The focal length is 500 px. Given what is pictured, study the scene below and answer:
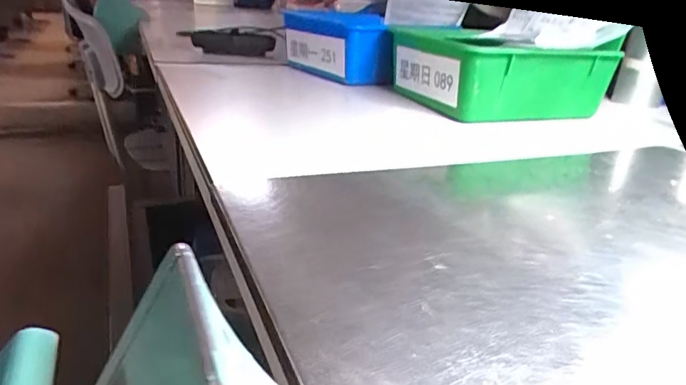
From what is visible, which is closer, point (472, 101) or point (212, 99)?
point (472, 101)

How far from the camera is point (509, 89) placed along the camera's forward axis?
43.4cm

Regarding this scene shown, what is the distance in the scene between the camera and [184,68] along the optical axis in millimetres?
607

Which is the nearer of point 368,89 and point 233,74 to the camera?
point 368,89

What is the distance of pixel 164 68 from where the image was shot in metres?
0.617

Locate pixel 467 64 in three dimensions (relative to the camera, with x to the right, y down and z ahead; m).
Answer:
(0.104, -0.106, 0.416)

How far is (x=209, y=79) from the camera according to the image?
654mm

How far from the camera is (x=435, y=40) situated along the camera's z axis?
1.823ft

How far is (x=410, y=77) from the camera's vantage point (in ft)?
1.662

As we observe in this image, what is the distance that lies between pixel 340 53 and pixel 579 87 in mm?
243

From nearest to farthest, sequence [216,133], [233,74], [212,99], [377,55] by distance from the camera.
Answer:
[377,55] < [233,74] < [212,99] < [216,133]

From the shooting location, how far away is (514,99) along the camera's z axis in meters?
0.440

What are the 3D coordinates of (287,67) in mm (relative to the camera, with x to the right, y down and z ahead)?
(-77, -172, 689)

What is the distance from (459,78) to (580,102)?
0.132m

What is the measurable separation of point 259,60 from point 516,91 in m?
0.359

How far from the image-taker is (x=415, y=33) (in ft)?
1.760

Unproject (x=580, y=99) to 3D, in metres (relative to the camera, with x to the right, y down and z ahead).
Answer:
(0.222, -0.087, 0.469)

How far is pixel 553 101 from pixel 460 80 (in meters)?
0.095

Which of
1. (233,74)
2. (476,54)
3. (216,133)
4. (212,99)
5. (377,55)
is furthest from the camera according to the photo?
(216,133)

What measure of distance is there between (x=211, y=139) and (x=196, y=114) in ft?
0.425

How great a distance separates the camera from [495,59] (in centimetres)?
41.6

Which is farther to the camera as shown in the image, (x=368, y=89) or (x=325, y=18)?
(x=325, y=18)

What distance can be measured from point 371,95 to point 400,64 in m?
0.100
